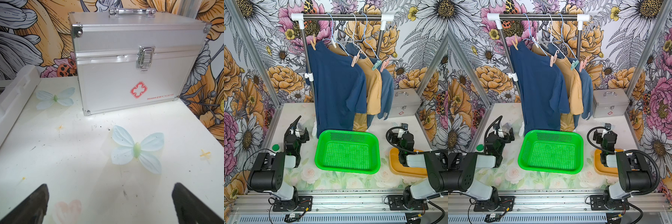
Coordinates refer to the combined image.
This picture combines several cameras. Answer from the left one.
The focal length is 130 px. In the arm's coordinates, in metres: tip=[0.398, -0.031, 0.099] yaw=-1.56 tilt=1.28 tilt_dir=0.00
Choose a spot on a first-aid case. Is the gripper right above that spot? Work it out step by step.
First-aid case: at (128, 63)
Spot straight below the gripper: (110, 218)
Offset right in the image ~ 0.032 m
Offset up in the image ~ 0.204 m
Image right, in the arm's axes = (cos(yaw), sin(yaw)) = (cos(-1.56), sin(-1.56)) = (0.011, -1.000)
Image up, in the arm's axes = (-sin(yaw), cos(yaw)) = (1.000, 0.011)
Move = offset right * image right + offset up * image up = 0.032 * (0.011, -1.000) + 0.204 * (1.000, 0.011) = (0.204, -0.030) m
New position = tip + move = (0.398, -0.031) + (0.204, -0.030) = (0.602, -0.061) m
Length of the move = sqrt(0.204**2 + (-0.030)**2) = 0.206 m
Lined up (within 0.02 m)? 0.206 >= 0.02, so no
